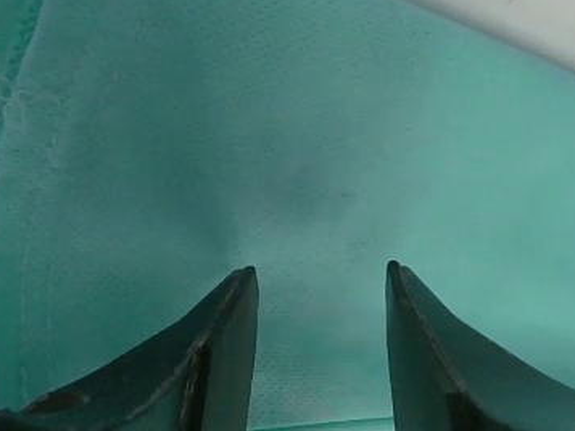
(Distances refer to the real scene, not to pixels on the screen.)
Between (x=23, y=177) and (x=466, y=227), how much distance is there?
121 mm

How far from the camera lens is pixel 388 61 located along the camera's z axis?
5.75 inches

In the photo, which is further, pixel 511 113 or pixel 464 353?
pixel 511 113

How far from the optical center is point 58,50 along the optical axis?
0.386 feet

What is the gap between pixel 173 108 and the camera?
132mm

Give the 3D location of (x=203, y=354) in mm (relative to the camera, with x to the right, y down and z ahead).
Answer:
(-12, 21, 95)

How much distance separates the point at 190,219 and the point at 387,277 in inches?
1.99

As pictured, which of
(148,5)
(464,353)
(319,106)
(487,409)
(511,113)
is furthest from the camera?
(511,113)

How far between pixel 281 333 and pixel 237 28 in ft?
0.285

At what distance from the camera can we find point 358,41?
140 millimetres

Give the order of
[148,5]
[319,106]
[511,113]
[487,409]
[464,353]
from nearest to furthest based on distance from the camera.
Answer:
1. [487,409]
2. [464,353]
3. [148,5]
4. [319,106]
5. [511,113]

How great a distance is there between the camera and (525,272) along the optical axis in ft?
0.668

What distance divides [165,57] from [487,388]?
0.086 m

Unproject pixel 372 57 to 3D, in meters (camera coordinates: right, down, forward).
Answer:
(0.020, -0.037, 0.144)

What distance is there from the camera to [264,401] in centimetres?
18.7

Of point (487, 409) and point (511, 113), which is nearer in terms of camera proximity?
point (487, 409)

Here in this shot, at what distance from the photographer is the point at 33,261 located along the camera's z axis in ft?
0.444

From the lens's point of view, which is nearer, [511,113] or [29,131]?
[29,131]

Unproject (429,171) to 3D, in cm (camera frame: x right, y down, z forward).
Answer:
(3.9, -1.2, 17.0)

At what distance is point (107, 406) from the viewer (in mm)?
74

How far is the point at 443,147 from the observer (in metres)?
0.167

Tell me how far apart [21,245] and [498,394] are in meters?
0.099
